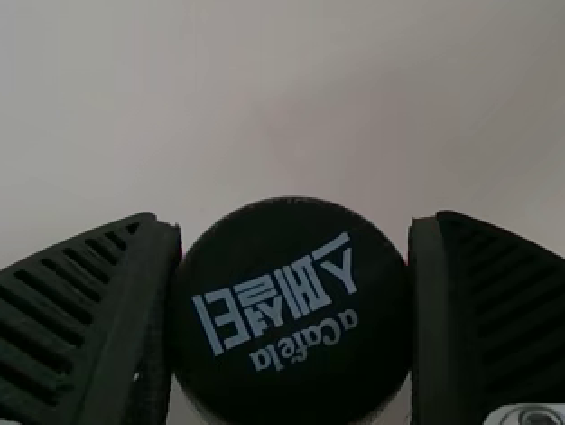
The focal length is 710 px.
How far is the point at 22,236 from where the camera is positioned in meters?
0.318

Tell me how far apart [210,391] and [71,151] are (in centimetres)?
25.0

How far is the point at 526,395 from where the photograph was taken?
0.081 m

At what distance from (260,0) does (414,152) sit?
11.9 cm

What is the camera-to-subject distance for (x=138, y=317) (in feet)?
0.326

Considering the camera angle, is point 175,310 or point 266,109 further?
point 266,109

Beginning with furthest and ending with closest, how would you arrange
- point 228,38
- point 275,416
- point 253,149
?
point 228,38, point 253,149, point 275,416

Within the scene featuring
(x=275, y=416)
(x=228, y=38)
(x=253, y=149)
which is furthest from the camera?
(x=228, y=38)

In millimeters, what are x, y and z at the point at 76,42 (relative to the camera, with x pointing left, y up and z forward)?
(103, 86, 361)

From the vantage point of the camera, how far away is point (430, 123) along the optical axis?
339mm

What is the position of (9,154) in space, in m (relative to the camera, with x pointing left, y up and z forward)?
(0.125, 0.027, 0.335)

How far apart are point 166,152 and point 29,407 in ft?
0.845

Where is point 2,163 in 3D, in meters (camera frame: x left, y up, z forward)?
(0.127, 0.023, 0.333)

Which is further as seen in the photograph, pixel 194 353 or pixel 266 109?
pixel 266 109

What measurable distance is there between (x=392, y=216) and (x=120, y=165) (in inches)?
5.02

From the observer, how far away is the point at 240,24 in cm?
36.5

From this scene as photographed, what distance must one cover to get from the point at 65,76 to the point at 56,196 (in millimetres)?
65

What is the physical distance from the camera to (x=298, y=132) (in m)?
0.338

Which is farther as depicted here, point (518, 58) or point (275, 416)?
point (518, 58)

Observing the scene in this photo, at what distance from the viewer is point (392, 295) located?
11.2 cm

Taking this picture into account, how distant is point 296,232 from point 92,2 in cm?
29.7

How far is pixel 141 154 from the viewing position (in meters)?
0.334

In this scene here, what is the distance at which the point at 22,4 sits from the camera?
1.217ft
